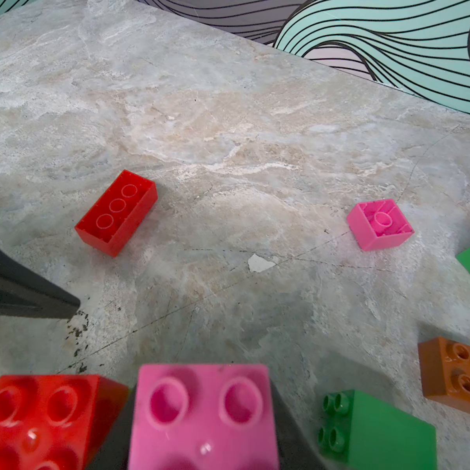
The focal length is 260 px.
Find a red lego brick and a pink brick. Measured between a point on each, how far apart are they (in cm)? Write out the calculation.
Red lego brick: at (105, 229), depth ≈ 19.5 cm
Pink brick: at (377, 221), depth ≈ 20.5 cm
Gap in the image plane ≈ 20.7 cm
Depth gap = 20.5 − 19.5 = 1.0 cm
Straight-line distance = √(gap in the image plane² + depth gap²) = √(20.7² + 1.0²) = 20.7 cm
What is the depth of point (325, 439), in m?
0.140
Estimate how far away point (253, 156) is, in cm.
26.4
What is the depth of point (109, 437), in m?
0.065
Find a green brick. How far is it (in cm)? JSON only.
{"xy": [372, 436], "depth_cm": 12.5}
